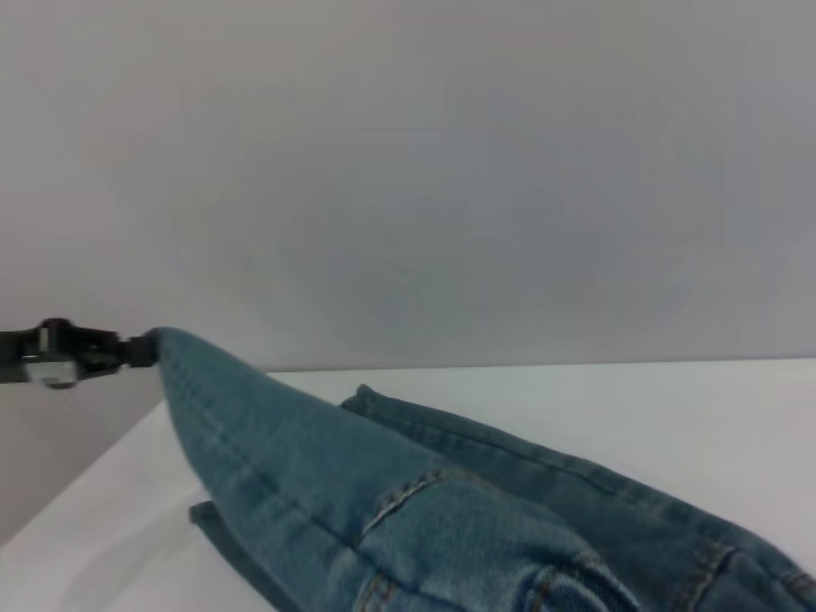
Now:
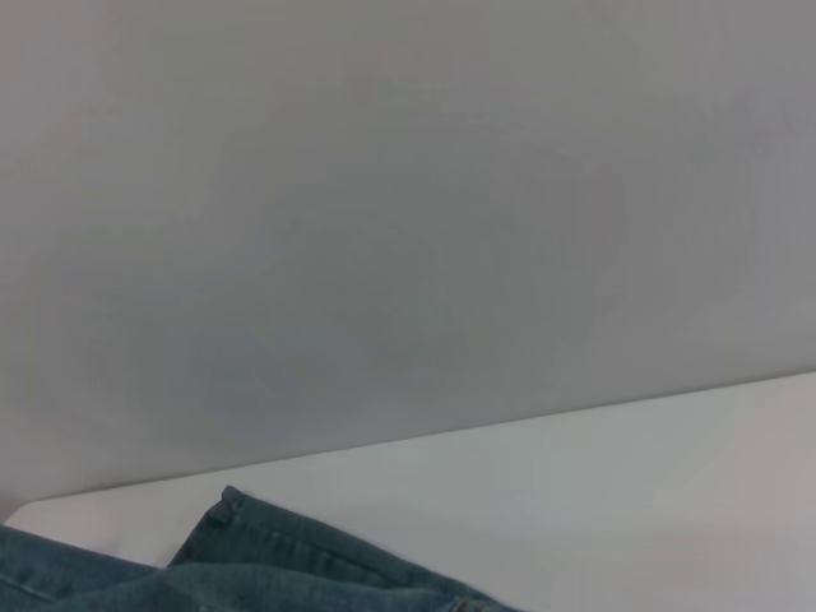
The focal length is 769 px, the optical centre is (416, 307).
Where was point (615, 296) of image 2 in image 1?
[787, 244]
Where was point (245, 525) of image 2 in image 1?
[377, 415]
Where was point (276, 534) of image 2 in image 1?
[410, 422]
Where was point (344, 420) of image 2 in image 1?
[489, 333]
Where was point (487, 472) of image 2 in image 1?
[621, 398]
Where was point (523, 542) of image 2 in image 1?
[648, 461]
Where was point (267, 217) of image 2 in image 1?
[462, 124]
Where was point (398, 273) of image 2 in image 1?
[573, 194]
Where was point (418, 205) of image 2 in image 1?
[609, 128]
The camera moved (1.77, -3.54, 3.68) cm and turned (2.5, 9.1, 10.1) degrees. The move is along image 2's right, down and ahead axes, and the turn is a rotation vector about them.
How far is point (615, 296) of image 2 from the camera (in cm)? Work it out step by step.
Match in image 1: (787, 244)
Lens distortion: small
Without the rotation = (787, 244) rotated by (-2.5, -9.1, -10.1) degrees = (633, 231)
Disparity in y = 231 − 296 = -65 px
Pixels from centre = 231 − 307 = -76 px
Depth = (focal length × move down − pixels from centre × move ahead) / disparity = (769 × (-3.54) − (-76) × 3.68) / (-65) = (-2722.26 − (-279.68)) / (-65) = -2442.58 / (-65) = 37.6 cm
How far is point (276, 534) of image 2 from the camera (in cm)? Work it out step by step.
Match in image 1: (410, 422)
Lens distortion: small
Without the rotation = (410, 422) rotated by (-2.5, -9.1, -10.1) degrees = (311, 468)
Disparity in y = 468 − 534 = -66 px
Pixels from centre = 468 − 307 = 161 px
Depth = (focal length × move down − pixels from centre × move ahead) / disparity = (769 × (-3.54) − 161 × 3.68) / (-66) = (-2722.26 − 592.48) / (-66) = -3314.74 / (-66) = 50.2 cm
